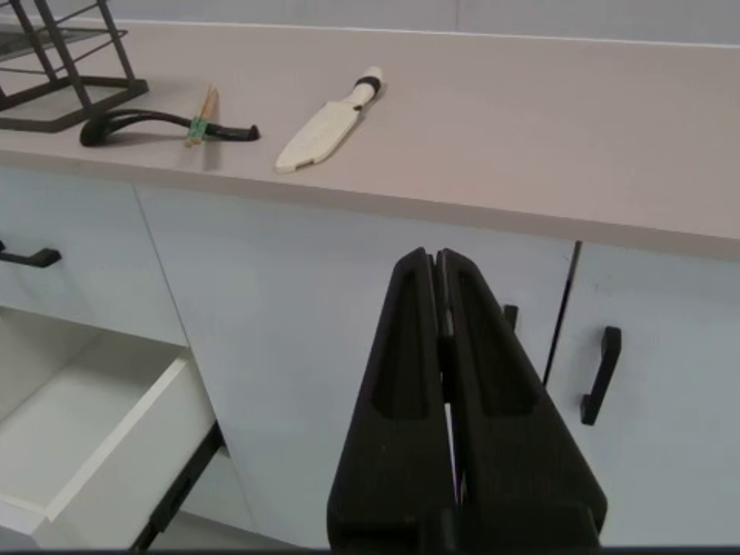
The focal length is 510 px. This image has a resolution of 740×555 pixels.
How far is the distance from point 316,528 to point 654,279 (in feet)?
2.14

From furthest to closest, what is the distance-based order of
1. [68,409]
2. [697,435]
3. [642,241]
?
[68,409] → [697,435] → [642,241]

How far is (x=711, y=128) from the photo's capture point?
1.579ft

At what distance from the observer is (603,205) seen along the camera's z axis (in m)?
0.36

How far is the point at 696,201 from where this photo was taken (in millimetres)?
365

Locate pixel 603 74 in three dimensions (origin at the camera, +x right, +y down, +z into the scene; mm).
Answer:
(302, -263, 632)

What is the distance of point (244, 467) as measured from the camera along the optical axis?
73.8 cm

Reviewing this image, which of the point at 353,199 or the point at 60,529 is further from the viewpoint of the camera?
the point at 60,529

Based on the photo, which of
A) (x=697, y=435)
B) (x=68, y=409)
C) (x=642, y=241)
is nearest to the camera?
(x=642, y=241)

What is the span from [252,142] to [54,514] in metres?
0.39

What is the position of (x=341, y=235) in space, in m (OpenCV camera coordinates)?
(-0.025, -0.035, 0.425)

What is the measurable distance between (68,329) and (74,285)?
270 mm

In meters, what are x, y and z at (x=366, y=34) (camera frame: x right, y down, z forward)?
(-0.008, -0.409, 0.847)

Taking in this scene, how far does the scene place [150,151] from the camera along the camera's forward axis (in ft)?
1.52

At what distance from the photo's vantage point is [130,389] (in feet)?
2.54

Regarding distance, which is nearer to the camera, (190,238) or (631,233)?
(631,233)

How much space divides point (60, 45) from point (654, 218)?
0.56m

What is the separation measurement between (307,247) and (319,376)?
0.566ft

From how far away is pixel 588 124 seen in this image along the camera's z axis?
1.609ft

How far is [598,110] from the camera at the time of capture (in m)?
0.52

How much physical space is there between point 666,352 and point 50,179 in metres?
0.58

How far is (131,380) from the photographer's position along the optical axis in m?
0.79

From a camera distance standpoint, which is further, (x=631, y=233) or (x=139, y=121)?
(x=139, y=121)
